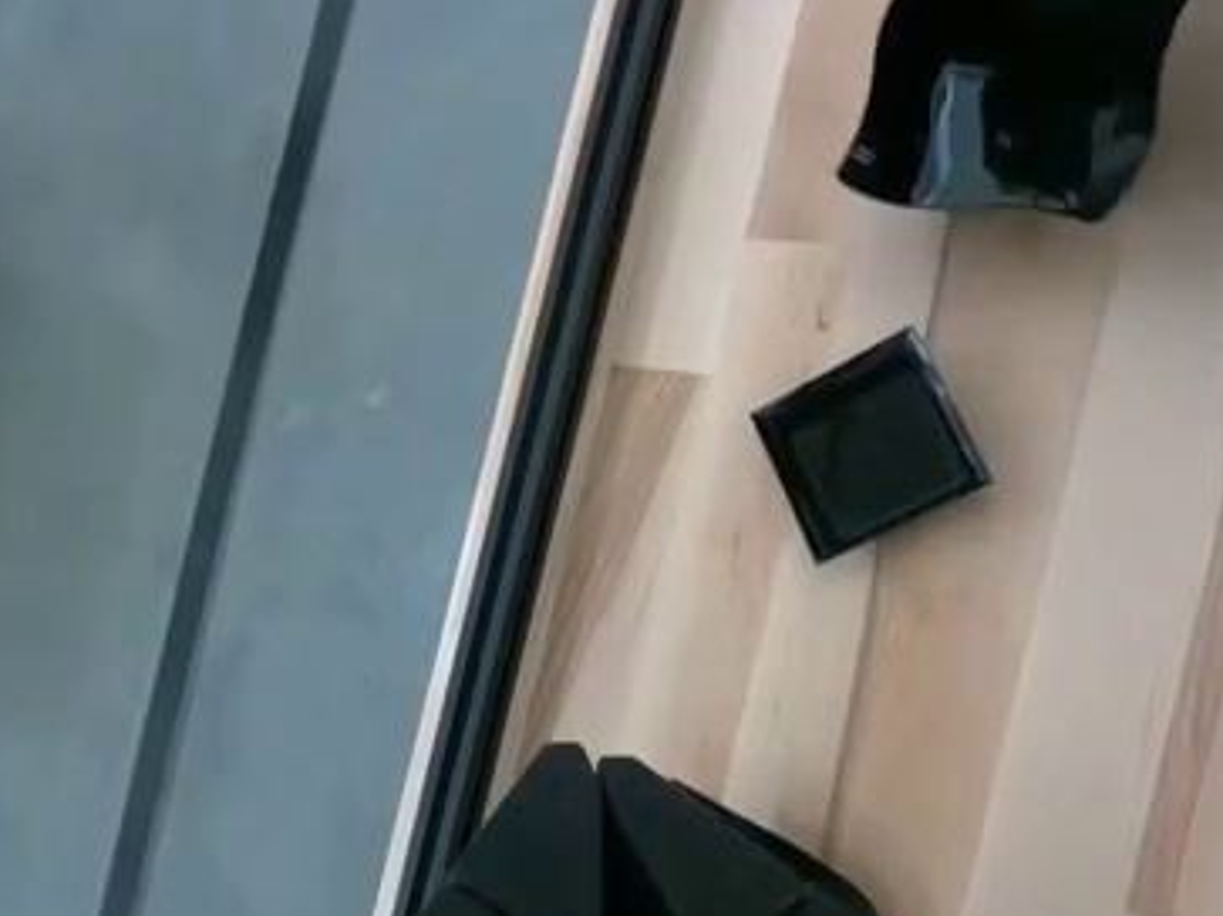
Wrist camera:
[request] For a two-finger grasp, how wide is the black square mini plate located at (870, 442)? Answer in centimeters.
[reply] About 6.0 cm
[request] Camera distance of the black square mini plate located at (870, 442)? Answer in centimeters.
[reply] About 37.6 cm
